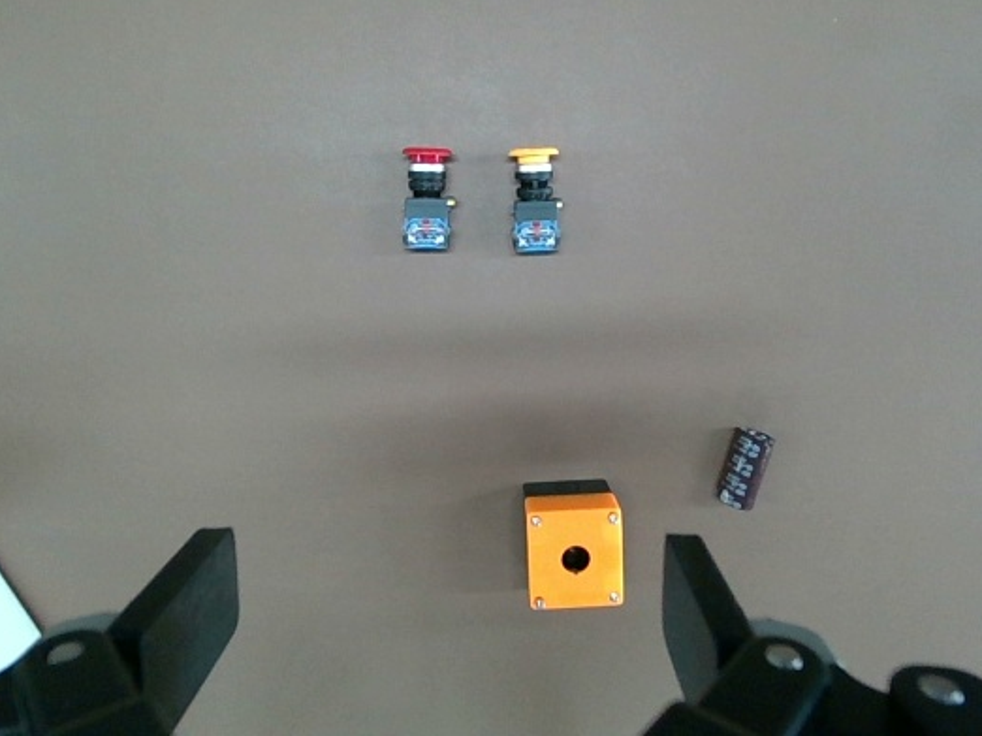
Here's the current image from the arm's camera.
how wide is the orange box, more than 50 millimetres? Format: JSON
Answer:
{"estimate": true}
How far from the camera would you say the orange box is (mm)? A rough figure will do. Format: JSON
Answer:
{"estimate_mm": 550}
